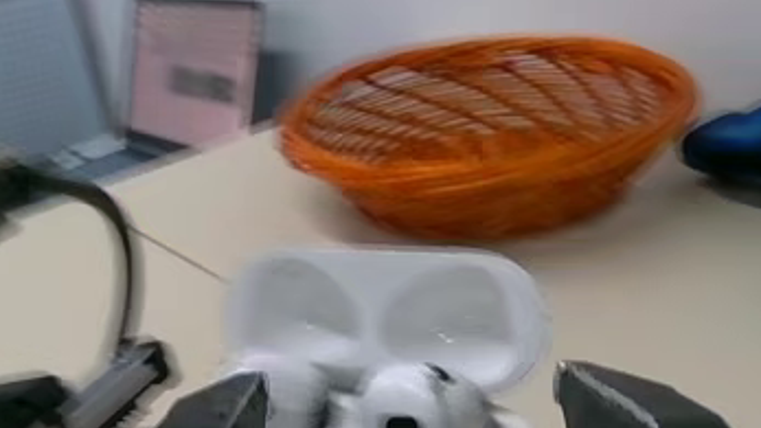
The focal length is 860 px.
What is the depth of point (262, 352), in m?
0.160
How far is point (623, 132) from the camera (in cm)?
50.6
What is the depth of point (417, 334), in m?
0.155
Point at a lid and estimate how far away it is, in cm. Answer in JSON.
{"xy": [349, 310], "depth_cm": 15.8}
